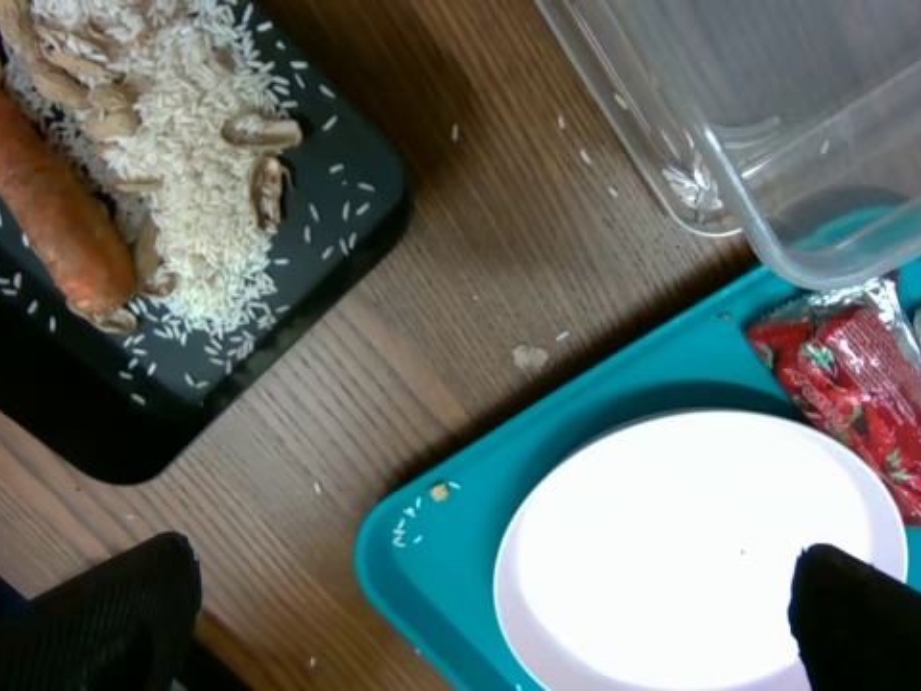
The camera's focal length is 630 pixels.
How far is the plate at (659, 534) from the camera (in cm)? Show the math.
Physical size ~ 18.1 cm
Edges: (499, 552), (905, 548)
Size in the image = sqrt((905 - 499)**2 + (552 - 548)**2) = 406 px
Distance = focal length * physical size / size in the image = 630 * 18.1 / 406 = 28.1 cm
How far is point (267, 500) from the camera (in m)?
0.305
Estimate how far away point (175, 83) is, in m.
0.225
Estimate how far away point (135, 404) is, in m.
0.282
